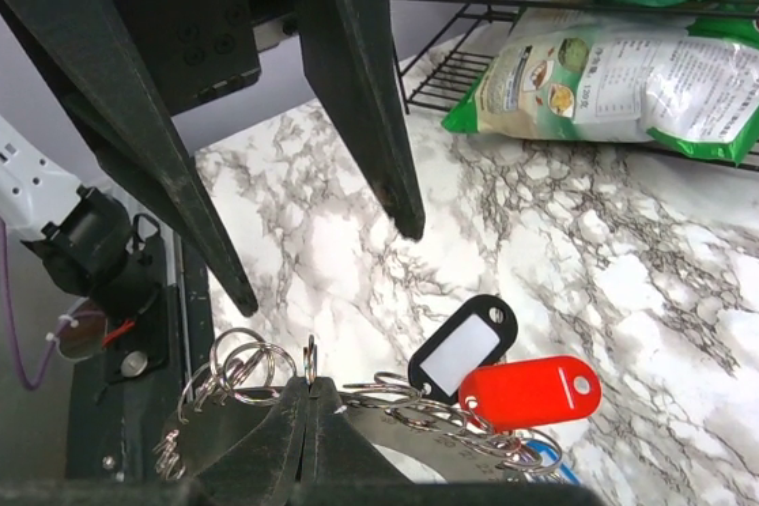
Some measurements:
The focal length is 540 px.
Prompt: Considering only width, is the red-tagged key seen at 555,389 too wide to pass between fingers opened to 1.1 centimeters? True or false?
Response: True

Prompt: For the green snack bag seen at 577,76 to end up horizontally centred in the image, which way sideways does it need to move?
Response: Left

Prompt: Judging by the image, which way, down or up, should the black tag seen at 480,332 go to reach the green snack bag seen at 577,76?
Response: Up

